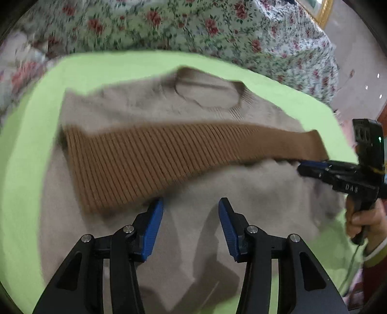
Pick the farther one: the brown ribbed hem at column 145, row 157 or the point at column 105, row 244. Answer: the brown ribbed hem at column 145, row 157
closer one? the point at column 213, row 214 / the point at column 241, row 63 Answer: the point at column 213, row 214
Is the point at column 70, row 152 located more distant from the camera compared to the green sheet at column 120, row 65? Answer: no
